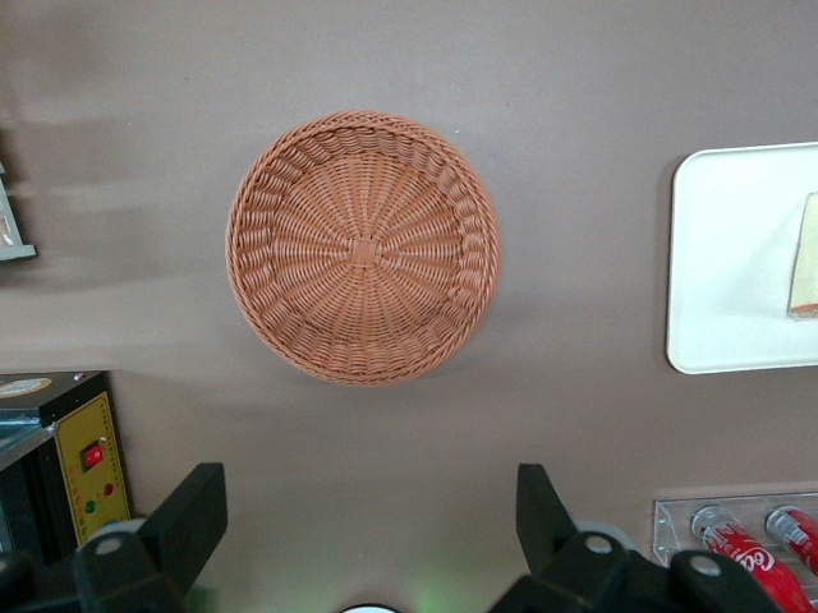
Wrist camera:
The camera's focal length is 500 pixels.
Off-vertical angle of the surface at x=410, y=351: 41 deg
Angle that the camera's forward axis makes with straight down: 12 deg
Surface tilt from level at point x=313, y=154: 58 deg
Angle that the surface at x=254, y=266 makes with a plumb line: 35 deg
